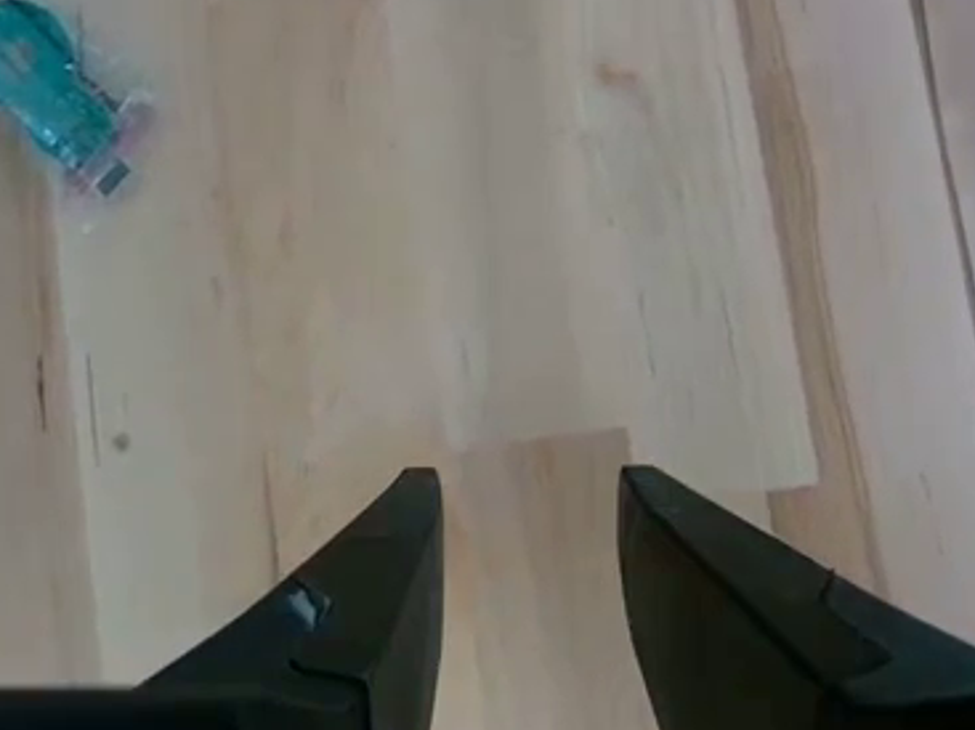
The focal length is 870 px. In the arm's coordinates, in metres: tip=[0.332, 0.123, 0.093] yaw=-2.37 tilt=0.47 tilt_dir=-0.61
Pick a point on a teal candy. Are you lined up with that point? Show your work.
Teal candy: pixel (22, 51)
Going straight down, the gripper lands at: (553, 486)
Error right in the image ≈ -0.127 m
Error up in the image ≈ 0.103 m
Image right, in the arm's axes = (cos(yaw), sin(yaw)) = (cos(-2.37), sin(-2.37)) = (-0.717, -0.697)
Image up, in the arm's axes = (-sin(yaw), cos(yaw)) = (0.697, -0.717)
Move = error right * image right + error up * image up = -0.127 * (-0.717, -0.697) + 0.103 * (0.697, -0.717) = (0.163, 0.015) m
Goal = tip + move = (0.332, 0.123) + (0.163, 0.015) = (0.495, 0.138) m
Distance to move = sqrt(0.163^2 + 0.015^2) = 0.164 m
Lined up (within 0.02 m)? 0.164 >= 0.02, so no
